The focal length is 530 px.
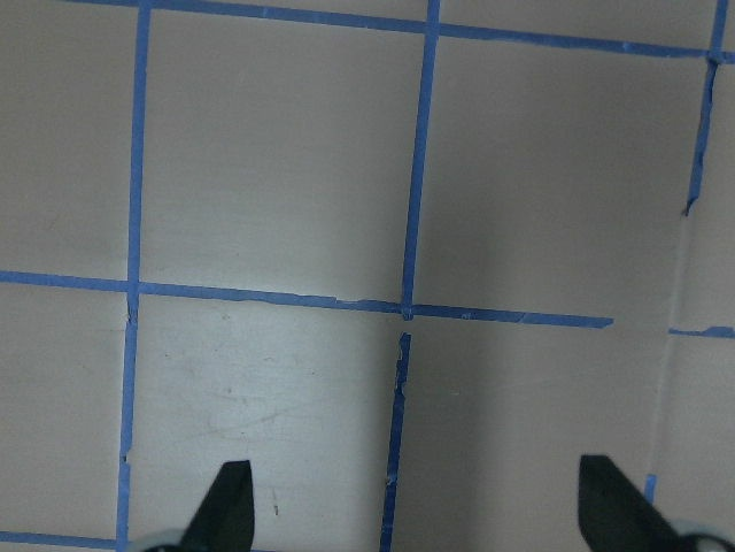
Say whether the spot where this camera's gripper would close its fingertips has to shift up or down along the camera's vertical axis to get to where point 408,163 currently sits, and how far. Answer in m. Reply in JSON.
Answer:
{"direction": "up", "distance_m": 0.157}

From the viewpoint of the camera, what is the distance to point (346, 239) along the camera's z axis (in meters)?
0.47

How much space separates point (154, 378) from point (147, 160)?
192mm

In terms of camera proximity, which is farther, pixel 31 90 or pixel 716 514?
pixel 716 514

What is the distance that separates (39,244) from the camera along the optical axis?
46.2 cm

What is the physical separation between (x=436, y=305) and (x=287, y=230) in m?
0.15

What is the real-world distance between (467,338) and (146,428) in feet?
0.99

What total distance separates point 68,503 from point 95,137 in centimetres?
33.0

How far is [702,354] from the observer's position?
0.48m

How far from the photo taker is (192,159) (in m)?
0.46

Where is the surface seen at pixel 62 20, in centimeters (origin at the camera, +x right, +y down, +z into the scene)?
(-25.8, -21.6, 44.5)

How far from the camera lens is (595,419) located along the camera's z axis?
1.603 feet

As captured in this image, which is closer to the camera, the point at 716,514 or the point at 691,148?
the point at 691,148

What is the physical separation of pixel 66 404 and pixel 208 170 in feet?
0.80

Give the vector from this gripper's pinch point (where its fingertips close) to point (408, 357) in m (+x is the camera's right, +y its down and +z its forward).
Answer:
(0.021, 0.013, 0.319)

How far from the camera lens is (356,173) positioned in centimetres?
46.2

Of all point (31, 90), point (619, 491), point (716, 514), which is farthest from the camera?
point (716, 514)

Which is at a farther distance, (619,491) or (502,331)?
(502,331)

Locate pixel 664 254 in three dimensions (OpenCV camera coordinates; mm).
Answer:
(262, -21, 475)

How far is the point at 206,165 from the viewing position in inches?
18.06

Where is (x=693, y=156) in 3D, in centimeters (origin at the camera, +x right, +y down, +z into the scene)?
(28.4, -10.7, 46.8)

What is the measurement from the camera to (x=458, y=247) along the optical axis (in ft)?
1.54

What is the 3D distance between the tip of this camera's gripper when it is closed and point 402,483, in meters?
0.36

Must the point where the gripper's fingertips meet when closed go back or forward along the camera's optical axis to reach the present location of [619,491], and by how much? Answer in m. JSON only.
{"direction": "back", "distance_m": 0.037}

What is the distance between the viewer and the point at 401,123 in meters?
0.46

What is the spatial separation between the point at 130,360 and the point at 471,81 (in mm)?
386

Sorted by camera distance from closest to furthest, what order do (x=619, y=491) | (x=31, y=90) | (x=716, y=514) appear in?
(x=619, y=491) → (x=31, y=90) → (x=716, y=514)
